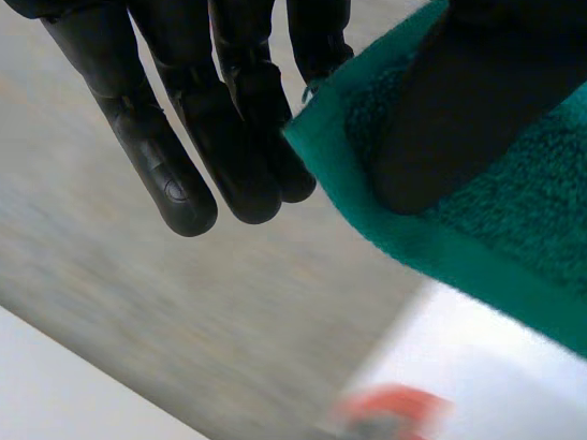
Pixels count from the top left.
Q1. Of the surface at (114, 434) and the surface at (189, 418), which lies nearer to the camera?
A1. The surface at (114, 434).

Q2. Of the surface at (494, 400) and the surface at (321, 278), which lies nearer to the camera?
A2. The surface at (494, 400).

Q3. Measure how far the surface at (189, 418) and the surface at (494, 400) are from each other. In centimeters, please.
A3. About 39.0 centimeters.

